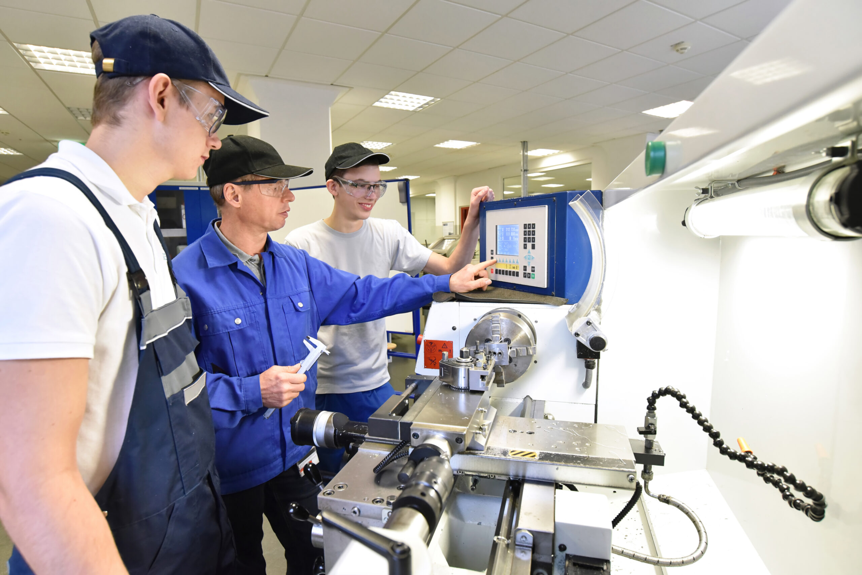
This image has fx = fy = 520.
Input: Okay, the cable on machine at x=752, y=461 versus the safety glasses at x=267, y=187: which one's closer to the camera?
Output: the cable on machine
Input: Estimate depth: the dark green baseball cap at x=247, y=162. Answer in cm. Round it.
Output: roughly 118 cm
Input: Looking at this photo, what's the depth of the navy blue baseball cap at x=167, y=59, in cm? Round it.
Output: roughly 74 cm
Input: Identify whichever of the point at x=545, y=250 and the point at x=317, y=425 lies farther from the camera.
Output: the point at x=545, y=250
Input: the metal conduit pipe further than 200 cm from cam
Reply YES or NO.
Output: NO
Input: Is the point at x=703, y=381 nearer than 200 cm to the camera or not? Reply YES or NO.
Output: YES
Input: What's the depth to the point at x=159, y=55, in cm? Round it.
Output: roughly 74 cm
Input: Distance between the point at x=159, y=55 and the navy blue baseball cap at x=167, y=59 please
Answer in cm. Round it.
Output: roughly 1 cm
